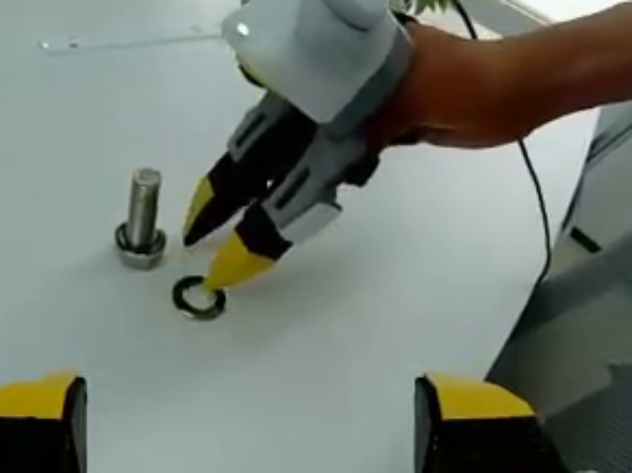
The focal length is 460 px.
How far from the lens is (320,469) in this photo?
0.238m

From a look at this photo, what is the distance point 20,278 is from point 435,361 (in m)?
0.295

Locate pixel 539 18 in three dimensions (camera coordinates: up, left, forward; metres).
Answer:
(1.108, -1.255, 2.067)

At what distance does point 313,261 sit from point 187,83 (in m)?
0.299

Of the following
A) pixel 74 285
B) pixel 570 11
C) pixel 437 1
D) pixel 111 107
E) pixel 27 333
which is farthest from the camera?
pixel 570 11

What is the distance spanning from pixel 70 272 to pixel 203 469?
154 mm

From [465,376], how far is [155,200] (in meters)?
0.256

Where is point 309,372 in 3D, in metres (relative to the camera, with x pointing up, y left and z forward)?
(-0.087, 0.002, 0.286)

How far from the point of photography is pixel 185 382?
250 millimetres

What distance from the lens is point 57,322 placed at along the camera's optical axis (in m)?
0.243

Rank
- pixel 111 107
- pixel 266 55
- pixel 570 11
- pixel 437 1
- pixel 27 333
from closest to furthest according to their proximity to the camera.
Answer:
pixel 266 55
pixel 27 333
pixel 111 107
pixel 437 1
pixel 570 11

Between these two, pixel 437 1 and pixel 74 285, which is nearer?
pixel 74 285

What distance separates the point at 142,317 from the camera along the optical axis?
27.0 cm

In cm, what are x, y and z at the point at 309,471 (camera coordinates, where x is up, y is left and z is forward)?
(-13.3, -0.1, 23.5)

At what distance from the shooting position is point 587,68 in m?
0.213

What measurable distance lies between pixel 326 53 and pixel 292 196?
86 mm

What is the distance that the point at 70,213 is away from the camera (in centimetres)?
30.8

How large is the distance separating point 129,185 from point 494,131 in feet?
0.914

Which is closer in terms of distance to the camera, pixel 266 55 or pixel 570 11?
pixel 266 55

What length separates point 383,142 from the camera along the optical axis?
0.794 feet

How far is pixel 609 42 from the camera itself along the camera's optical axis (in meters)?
0.206

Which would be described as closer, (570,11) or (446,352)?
(446,352)

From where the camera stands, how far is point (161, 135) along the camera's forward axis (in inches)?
16.59
